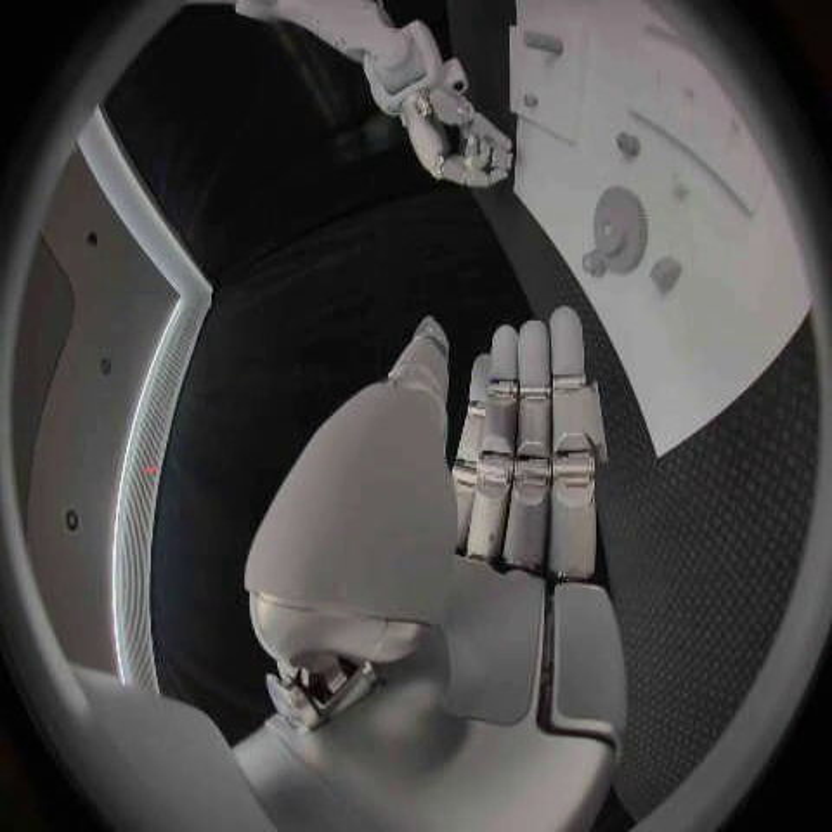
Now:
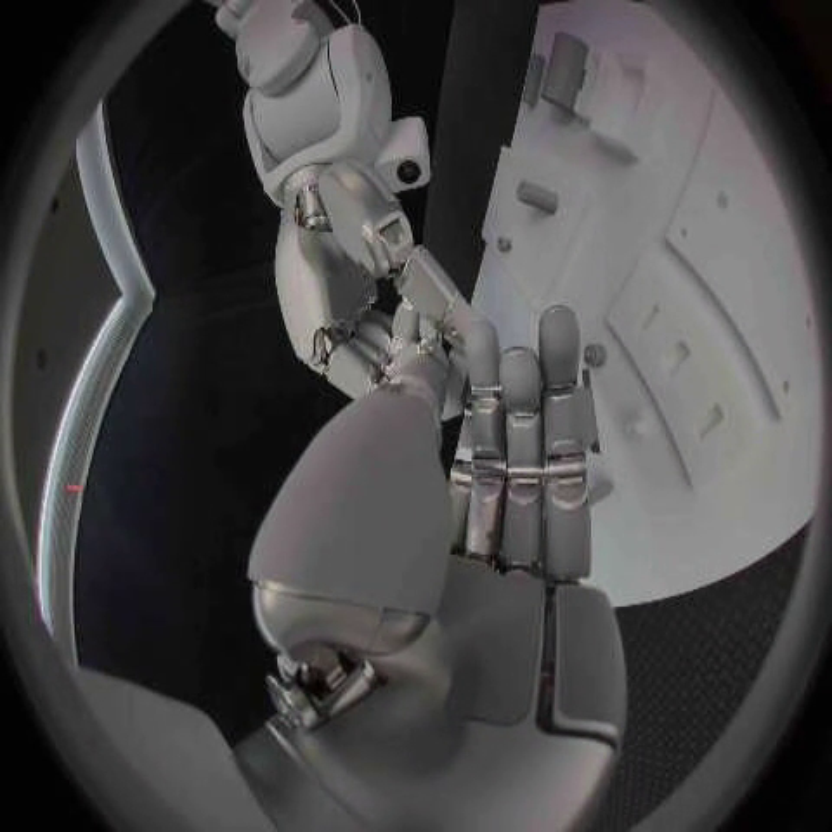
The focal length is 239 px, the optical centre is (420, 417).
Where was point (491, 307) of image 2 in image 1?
[532, 169]
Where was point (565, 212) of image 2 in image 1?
[570, 46]
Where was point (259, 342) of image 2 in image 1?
[317, 292]
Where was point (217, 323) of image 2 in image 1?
[275, 288]
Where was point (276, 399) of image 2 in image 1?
[339, 336]
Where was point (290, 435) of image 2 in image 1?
[356, 365]
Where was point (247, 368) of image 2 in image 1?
[308, 317]
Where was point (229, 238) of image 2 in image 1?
[274, 213]
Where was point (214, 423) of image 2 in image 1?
[282, 371]
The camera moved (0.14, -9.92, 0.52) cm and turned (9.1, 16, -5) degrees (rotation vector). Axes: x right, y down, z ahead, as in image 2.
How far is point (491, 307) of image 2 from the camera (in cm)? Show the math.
Same point in image 1: (532, 169)
Lens distortion: too large to triangulate
Depth ≈ 33.0 cm
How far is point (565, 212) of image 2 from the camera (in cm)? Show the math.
Same point in image 1: (570, 46)
Lens distortion: too large to triangulate
Depth ≈ 15.0 cm
